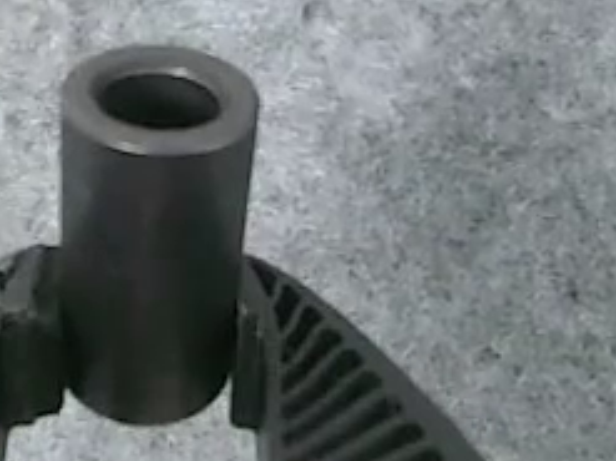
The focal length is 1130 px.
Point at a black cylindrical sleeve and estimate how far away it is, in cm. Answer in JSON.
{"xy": [160, 175], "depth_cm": 10.8}
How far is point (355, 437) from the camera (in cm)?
10.1
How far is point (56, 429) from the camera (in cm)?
22.5
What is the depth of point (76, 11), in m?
0.262
